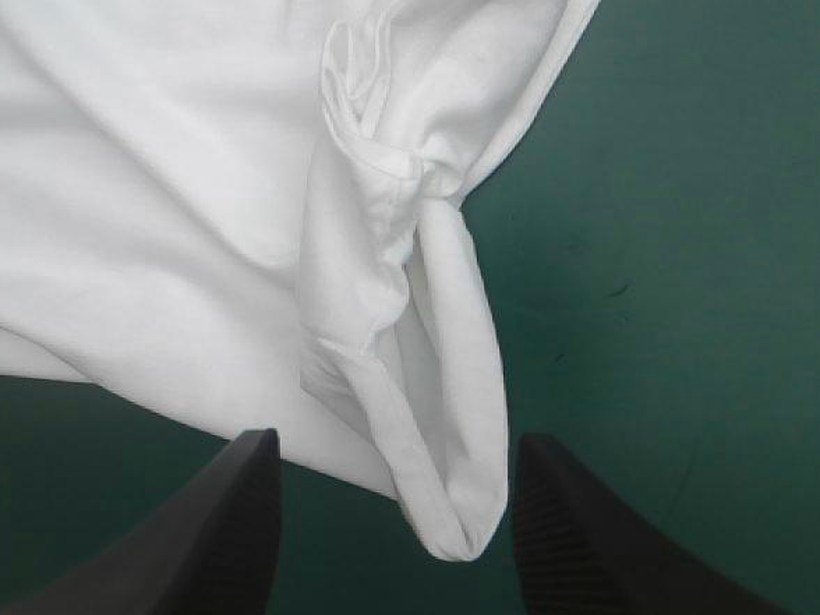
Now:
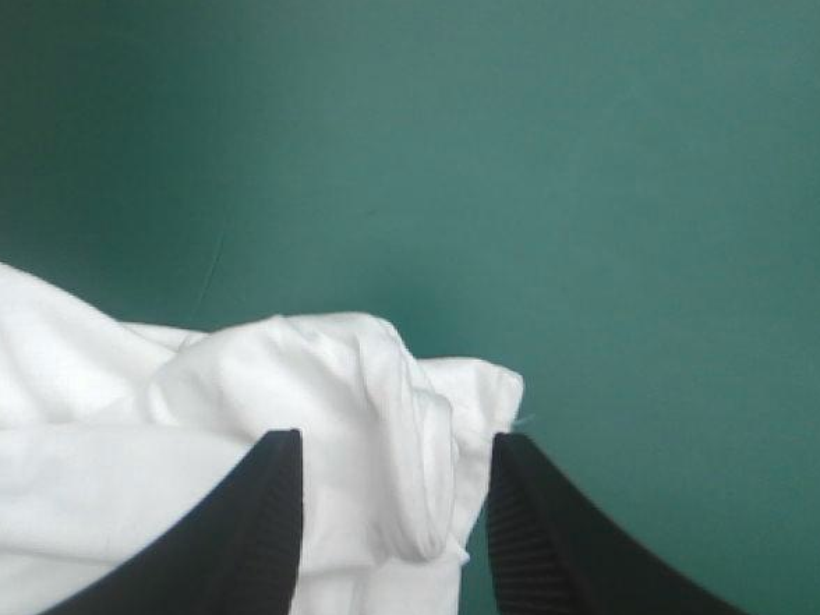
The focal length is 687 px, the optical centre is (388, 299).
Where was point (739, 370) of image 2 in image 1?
out of view
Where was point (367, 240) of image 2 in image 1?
out of view
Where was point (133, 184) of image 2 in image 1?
out of view
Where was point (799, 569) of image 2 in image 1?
out of view
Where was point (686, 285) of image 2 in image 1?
out of view
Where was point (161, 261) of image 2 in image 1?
out of view
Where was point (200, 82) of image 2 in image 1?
out of view
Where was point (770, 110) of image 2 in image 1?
out of view
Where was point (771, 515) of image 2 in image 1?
out of view
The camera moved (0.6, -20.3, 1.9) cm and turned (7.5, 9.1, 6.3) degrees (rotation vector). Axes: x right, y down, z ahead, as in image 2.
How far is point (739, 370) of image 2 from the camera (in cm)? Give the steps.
In image 1: out of view, so can't triangulate
Estimated depth ~ 23.9 cm
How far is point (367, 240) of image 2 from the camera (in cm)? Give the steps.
In image 1: out of view, so can't triangulate
Estimated depth ~ 24.0 cm
